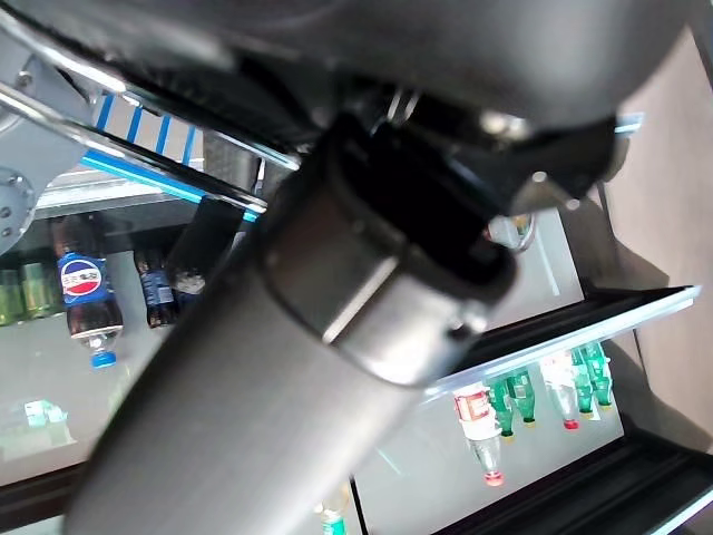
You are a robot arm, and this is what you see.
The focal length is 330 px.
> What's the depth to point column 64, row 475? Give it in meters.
0.640
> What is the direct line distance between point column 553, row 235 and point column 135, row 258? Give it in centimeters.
110.3
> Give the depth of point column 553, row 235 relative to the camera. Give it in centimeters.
102.3
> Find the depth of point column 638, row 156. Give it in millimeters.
1021
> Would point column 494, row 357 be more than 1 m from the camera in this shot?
No.
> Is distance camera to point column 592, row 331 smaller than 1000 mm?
Yes.
